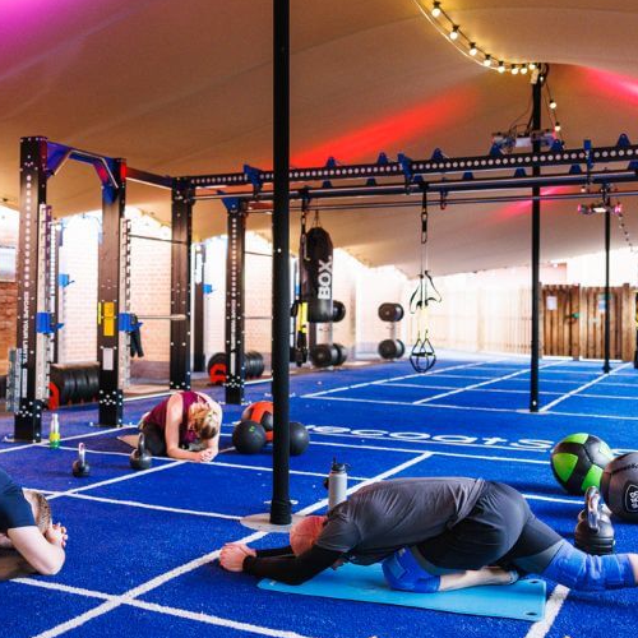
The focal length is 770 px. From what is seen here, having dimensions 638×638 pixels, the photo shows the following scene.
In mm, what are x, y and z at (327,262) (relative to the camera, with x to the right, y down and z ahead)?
(97, -668, 9048)

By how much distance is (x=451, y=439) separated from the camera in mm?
7498

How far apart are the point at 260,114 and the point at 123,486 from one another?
183 inches

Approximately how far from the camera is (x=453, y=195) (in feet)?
44.7

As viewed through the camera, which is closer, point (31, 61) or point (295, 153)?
point (31, 61)

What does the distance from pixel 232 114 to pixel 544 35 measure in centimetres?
328

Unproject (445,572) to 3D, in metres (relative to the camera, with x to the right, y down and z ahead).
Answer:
(0.55, 1.09, 3.37)

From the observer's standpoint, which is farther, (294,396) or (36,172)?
(294,396)

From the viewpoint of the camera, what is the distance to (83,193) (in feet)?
32.7

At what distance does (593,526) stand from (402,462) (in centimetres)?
261

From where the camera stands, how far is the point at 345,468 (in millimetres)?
4253

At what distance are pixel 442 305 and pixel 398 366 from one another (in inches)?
276

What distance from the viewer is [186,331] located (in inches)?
389

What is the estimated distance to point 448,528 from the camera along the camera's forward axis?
313 centimetres

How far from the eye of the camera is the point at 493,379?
566 inches

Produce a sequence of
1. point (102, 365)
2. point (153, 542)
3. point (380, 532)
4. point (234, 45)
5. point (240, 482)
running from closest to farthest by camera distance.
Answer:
1. point (380, 532)
2. point (153, 542)
3. point (240, 482)
4. point (234, 45)
5. point (102, 365)

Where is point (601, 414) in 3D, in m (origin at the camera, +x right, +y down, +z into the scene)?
(3.49, 1.17, 9.64)

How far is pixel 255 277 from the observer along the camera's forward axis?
53.3 feet

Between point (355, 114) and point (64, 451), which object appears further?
point (355, 114)

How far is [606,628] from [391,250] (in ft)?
52.2

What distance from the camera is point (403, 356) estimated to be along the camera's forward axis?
20.9 meters

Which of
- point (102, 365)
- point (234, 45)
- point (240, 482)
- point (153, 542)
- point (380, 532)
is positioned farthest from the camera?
point (102, 365)

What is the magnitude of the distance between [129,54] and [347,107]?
3.25m
